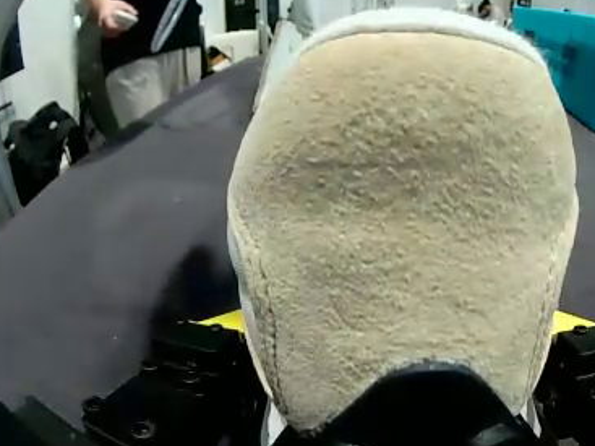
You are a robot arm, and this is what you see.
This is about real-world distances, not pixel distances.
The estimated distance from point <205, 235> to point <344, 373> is 17.6 centimetres.
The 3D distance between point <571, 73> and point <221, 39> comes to 441.9 centimetres.
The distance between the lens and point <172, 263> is 20.2 centimetres.
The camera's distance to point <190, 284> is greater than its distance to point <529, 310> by 13.4 centimetres.
